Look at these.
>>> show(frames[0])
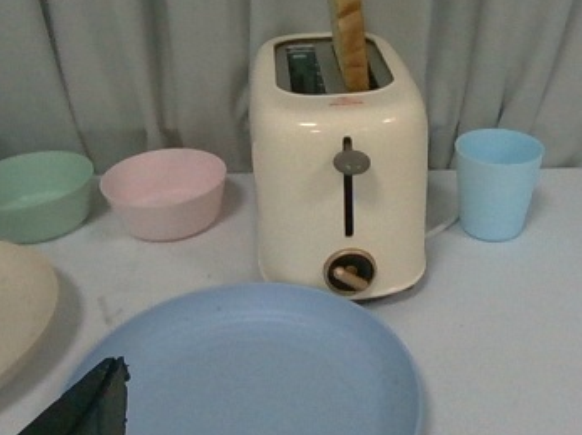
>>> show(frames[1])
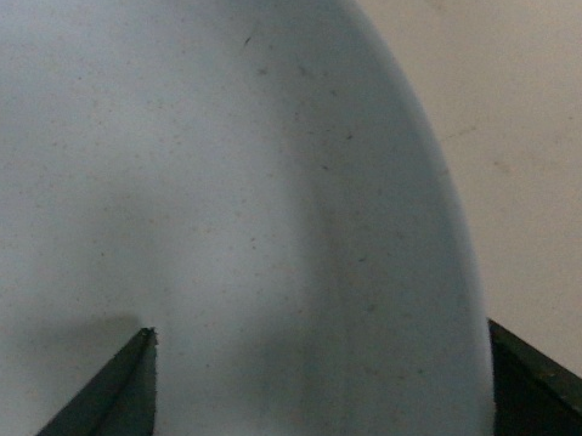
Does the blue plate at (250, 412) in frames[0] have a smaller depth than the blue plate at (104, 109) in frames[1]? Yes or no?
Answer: No
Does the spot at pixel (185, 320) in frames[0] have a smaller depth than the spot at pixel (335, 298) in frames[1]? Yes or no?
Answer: No
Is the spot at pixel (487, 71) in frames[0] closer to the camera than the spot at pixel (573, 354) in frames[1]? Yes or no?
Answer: No
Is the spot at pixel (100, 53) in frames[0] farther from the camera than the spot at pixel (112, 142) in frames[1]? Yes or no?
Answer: Yes
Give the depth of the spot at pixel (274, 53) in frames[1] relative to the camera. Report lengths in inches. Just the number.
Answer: 3.9
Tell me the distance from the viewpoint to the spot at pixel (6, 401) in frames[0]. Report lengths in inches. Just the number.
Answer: 17.9
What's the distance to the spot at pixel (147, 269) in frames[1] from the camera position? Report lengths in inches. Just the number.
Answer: 4.2
